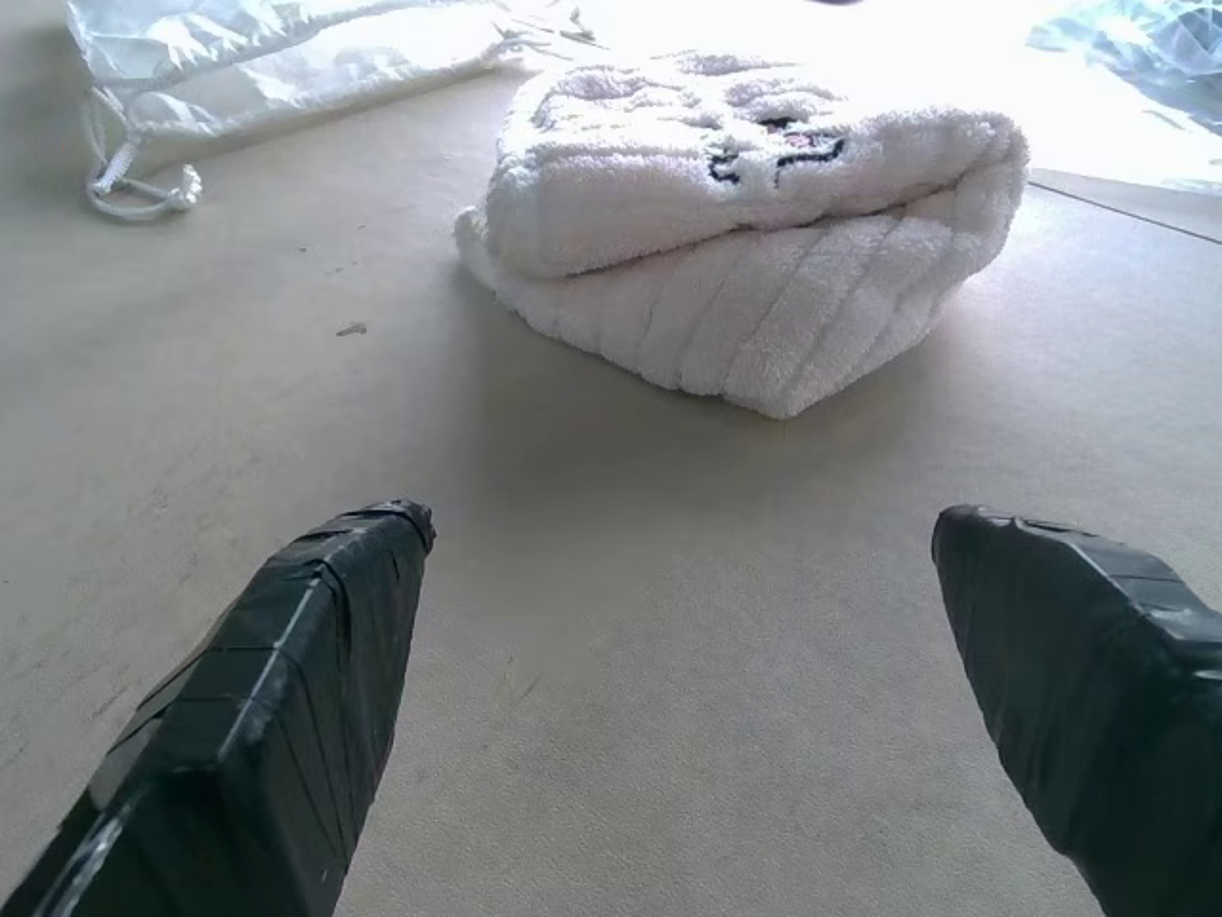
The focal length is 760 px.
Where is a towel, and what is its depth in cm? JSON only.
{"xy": [718, 224], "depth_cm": 18.3}
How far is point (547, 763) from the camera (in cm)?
12.7
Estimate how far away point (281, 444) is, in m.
0.183
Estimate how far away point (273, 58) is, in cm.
30.7
